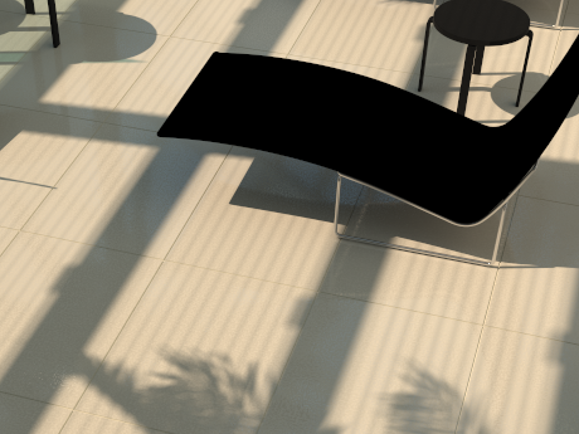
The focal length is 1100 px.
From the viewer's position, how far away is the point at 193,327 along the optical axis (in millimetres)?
5250

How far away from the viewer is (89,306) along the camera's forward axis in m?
5.36

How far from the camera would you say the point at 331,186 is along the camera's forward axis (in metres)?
6.24

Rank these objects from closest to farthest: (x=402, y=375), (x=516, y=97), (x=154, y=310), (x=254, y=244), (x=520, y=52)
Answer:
(x=402, y=375)
(x=154, y=310)
(x=254, y=244)
(x=516, y=97)
(x=520, y=52)

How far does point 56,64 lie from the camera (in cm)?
729

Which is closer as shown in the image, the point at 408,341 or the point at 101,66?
the point at 408,341

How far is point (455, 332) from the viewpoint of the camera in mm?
5280

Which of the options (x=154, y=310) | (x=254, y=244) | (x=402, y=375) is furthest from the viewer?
(x=254, y=244)

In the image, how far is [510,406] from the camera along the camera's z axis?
16.0 ft

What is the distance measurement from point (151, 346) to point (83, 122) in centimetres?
206

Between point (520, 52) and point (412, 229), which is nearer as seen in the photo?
point (412, 229)

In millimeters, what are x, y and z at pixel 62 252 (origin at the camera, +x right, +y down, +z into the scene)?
(-1181, 181, 5700)

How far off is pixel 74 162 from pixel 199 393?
79.5 inches

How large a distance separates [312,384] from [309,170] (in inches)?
68.2

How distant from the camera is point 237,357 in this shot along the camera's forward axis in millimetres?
5089

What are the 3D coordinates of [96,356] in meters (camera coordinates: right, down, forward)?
(-0.90, 0.65, 5.07)

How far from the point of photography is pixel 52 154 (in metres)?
6.44

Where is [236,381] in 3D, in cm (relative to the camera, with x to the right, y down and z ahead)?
(-24, 75, 496)

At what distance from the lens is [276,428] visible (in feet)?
15.5

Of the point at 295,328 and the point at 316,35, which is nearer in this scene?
the point at 295,328

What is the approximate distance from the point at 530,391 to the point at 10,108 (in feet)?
12.0

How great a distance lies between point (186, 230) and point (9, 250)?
3.07ft

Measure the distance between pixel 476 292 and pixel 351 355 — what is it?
2.60ft
